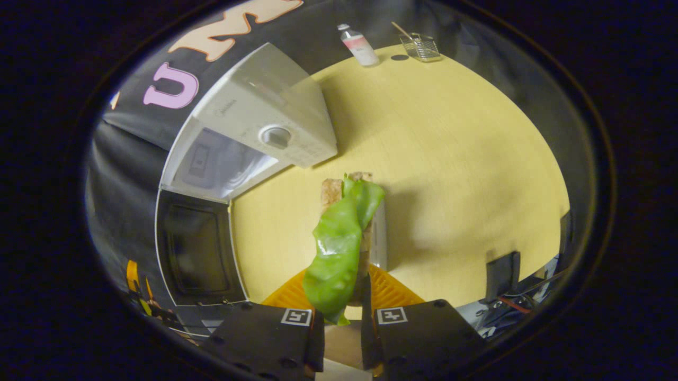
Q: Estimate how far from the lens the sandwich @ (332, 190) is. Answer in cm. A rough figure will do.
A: 14 cm
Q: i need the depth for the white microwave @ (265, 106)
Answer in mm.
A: 170 mm
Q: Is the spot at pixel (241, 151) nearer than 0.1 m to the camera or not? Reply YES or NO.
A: NO
